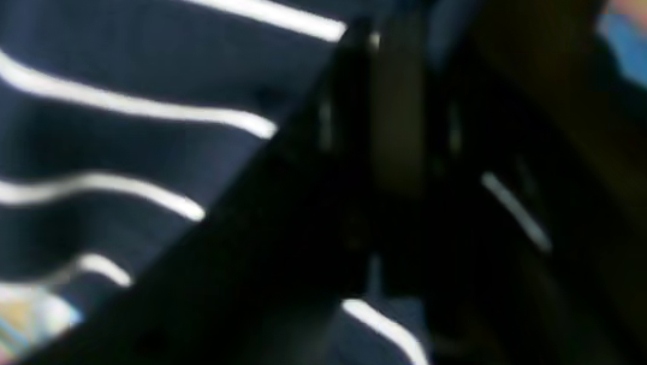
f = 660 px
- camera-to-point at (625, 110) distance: 97mm
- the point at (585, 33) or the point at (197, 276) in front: the point at (197, 276)
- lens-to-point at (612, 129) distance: 97mm
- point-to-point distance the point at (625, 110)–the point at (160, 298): 72mm
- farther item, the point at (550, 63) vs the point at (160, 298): the point at (550, 63)
